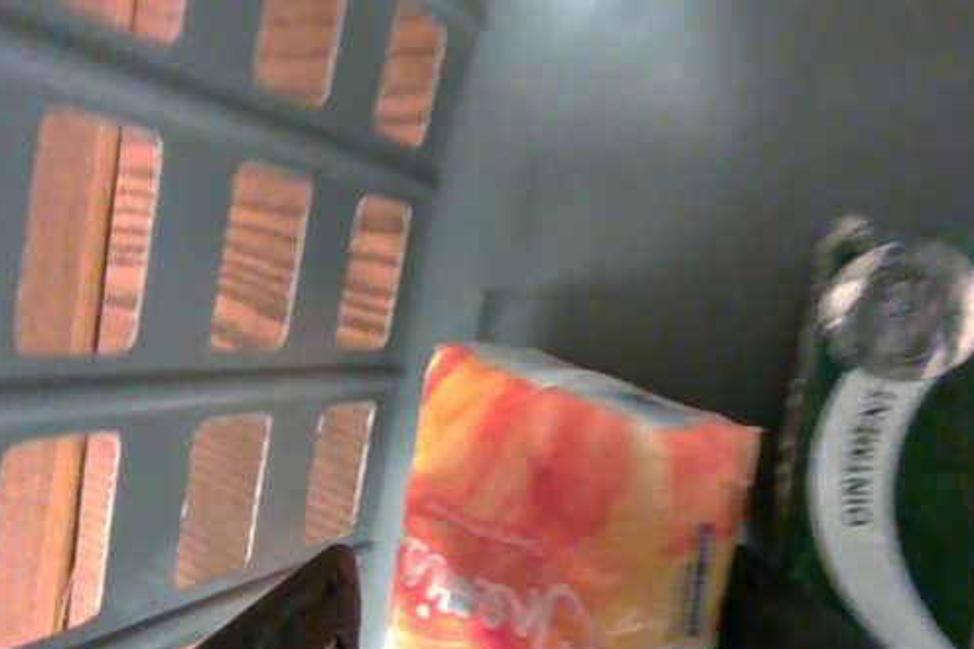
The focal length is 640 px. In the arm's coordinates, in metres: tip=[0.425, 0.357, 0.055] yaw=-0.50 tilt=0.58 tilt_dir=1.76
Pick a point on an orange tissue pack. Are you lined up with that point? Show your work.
Orange tissue pack: at (580, 482)
Spot straight below the gripper: (525, 583)
Offset right in the picture: about 0.012 m
Offset up in the picture: about 0.018 m
Picture right, in the arm's axes = (cos(yaw), sin(yaw)) = (cos(-0.50), sin(-0.50)) = (0.878, -0.479)
Picture up, in the arm's axes = (-sin(yaw), cos(yaw)) = (0.479, 0.878)
Move = offset right * picture right + offset up * picture up = 0.012 * (0.878, -0.479) + 0.018 * (0.479, 0.878) = (0.019, 0.010) m
Goal = tip + move = (0.425, 0.357) + (0.019, 0.010) = (0.444, 0.367) m
Length of the move = sqrt(0.019^2 + 0.010^2) = 0.021 m
Lined up (within 0.02 m)? 0.021 >= 0.02, so no
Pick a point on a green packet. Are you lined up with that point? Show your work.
Green packet: at (967, 476)
Spot straight below the gripper: (525, 583)
Offset right in the picture: about 0.057 m
Offset up in the picture: about 0.020 m
Picture right, in the arm's axes = (cos(yaw), sin(yaw)) = (cos(-0.50), sin(-0.50)) = (0.878, -0.479)
Picture up, in the arm's axes = (-sin(yaw), cos(yaw)) = (0.479, 0.878)
Move = offset right * picture right + offset up * picture up = 0.057 * (0.878, -0.479) + 0.020 * (0.479, 0.878) = (0.060, -0.010) m
Goal = tip + move = (0.425, 0.357) + (0.060, -0.010) = (0.485, 0.347) m
Length of the move = sqrt(0.060^2 + (-0.010)^2) = 0.061 m
Lined up (within 0.02 m)? 0.061 >= 0.02, so no
